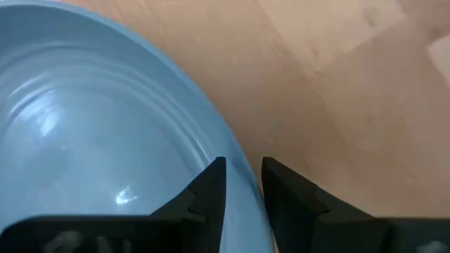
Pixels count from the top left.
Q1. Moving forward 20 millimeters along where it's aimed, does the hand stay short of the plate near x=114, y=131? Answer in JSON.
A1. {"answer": true}

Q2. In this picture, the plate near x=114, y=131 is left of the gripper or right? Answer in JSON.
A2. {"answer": "left"}

